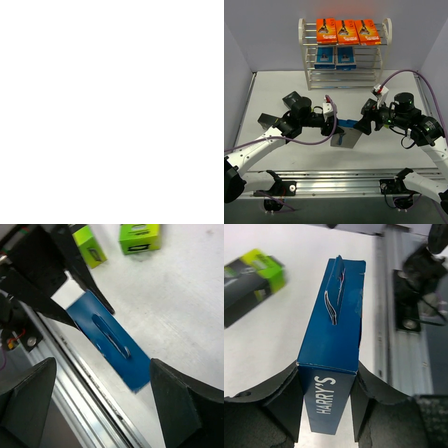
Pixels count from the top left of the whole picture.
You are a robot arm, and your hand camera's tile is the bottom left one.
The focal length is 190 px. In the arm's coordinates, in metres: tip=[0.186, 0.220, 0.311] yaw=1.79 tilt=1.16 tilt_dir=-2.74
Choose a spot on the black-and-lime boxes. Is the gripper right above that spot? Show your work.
Black-and-lime boxes: pixel (139, 235)
Where the gripper would land: (115, 363)
Offset right in the image ~ -0.007 m, after correcting for the viewing angle (in raw pixels, the point is right of the landing spot)
Offset up in the image ~ 0.328 m
Image right, in the arm's axes = (cos(yaw), sin(yaw)) = (cos(1.79), sin(1.79)) = (-0.217, 0.976)
Image up, in the arm's axes = (-sin(yaw), cos(yaw)) = (-0.976, -0.217)
Move = offset right * image right + offset up * image up = -0.007 * (-0.217, 0.976) + 0.328 * (-0.976, -0.217) = (-0.319, -0.078) m
New position = tip + move = (0.186, 0.220) + (-0.319, -0.078) = (-0.133, 0.142) m
Distance to move = sqrt((-0.319)**2 + (-0.078)**2) = 0.328 m
Lined up (within 0.02 m)? 0.328 >= 0.02, so no
